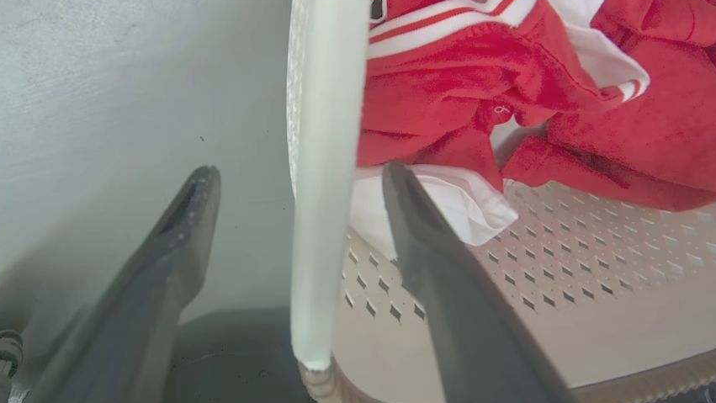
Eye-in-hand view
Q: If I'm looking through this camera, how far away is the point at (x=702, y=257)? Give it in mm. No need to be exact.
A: 291 mm
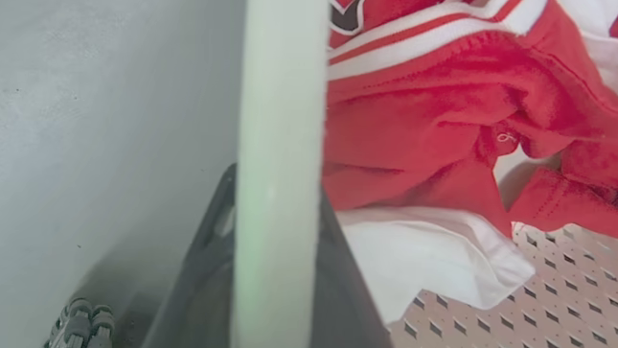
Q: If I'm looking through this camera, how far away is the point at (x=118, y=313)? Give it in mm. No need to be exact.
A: 399 mm
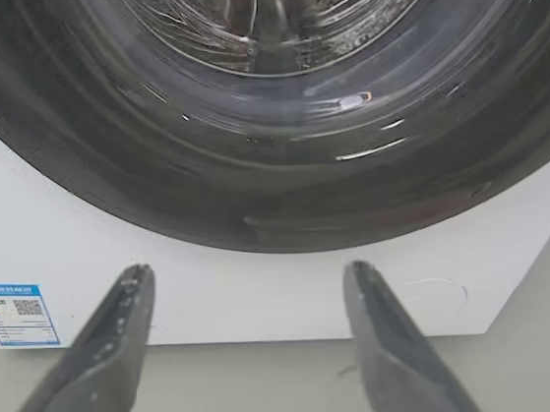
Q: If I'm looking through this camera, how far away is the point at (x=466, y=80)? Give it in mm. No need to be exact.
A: 363 mm
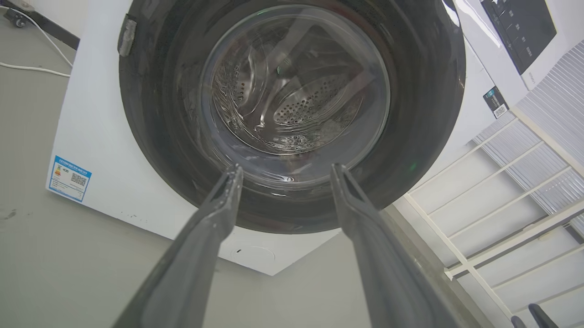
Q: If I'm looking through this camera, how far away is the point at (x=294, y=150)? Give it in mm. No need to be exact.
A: 473 mm
